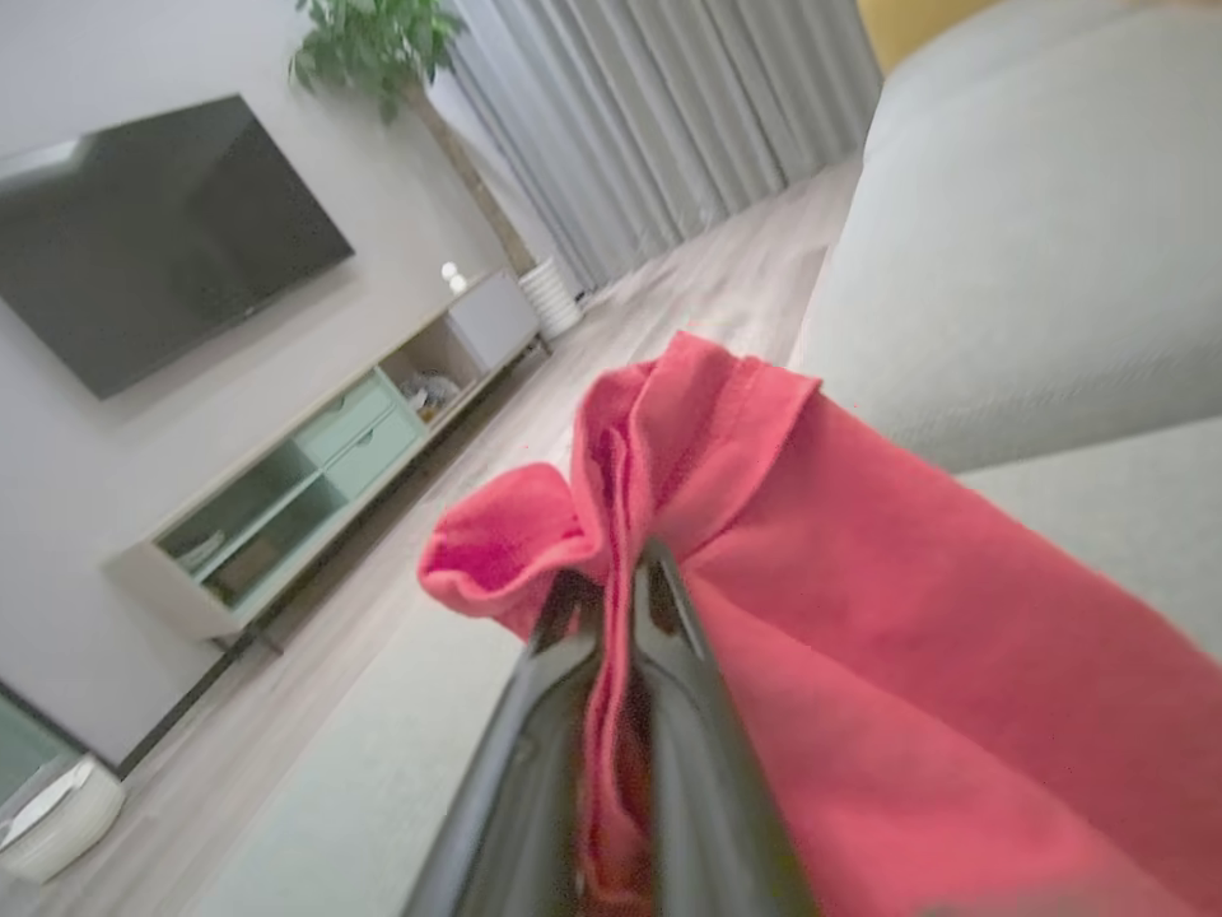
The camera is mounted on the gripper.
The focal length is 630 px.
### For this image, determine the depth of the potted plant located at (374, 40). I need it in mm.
About 2739 millimeters.

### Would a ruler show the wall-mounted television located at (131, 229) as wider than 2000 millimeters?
No.

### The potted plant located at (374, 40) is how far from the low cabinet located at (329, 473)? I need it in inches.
About 81.4 inches.

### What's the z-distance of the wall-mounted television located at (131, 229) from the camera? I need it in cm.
About 199.1 centimeters.

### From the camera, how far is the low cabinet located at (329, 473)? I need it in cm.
About 211.4 centimeters.

